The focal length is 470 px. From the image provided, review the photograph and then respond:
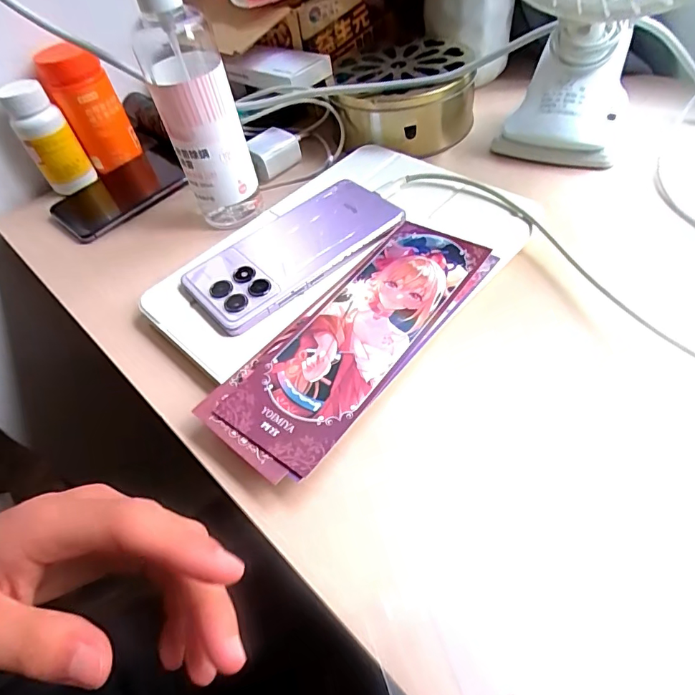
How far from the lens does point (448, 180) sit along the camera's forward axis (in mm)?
366

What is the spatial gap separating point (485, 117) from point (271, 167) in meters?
0.21

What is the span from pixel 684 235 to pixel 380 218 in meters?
0.23

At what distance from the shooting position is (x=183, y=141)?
33.9cm

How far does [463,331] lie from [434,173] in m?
0.14

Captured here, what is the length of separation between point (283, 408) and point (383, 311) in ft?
0.29

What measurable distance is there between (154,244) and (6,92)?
0.19 meters

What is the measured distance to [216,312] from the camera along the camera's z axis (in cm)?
30.0

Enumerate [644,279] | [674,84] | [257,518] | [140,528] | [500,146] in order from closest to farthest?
[140,528] < [257,518] < [644,279] < [500,146] < [674,84]

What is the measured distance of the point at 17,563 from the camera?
172 mm

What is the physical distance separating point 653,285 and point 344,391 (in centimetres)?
27.3

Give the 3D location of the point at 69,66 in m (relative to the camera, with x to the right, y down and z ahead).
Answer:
(-0.240, -0.243, 0.403)

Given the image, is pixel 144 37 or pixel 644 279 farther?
pixel 644 279

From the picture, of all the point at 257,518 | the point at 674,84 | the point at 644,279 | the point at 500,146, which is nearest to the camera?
the point at 257,518

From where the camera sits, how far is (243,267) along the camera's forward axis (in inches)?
12.68

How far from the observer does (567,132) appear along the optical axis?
1.232 ft

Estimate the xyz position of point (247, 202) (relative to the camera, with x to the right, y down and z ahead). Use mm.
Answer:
(-88, -127, 410)

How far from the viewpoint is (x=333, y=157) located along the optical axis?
417 millimetres

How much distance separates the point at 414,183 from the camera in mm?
368

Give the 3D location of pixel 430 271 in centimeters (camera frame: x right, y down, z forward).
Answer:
(5.5, -5.0, 30.7)

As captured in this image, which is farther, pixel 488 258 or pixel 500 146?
pixel 500 146

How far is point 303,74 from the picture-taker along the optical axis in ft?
1.39

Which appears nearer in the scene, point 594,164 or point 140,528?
point 140,528
